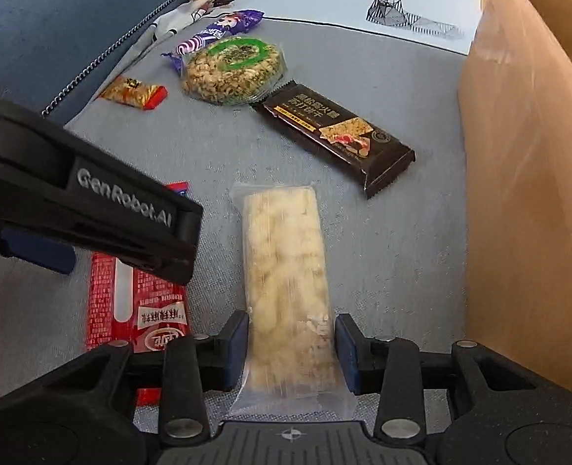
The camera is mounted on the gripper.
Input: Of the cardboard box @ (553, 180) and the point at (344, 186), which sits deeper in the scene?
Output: point at (344, 186)
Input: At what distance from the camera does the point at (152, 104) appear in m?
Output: 0.288
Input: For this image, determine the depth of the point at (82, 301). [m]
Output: 0.188
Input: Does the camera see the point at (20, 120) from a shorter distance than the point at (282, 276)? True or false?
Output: True.
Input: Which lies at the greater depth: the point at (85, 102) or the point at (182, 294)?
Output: point at (85, 102)
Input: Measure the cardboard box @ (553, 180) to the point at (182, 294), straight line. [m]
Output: 0.178
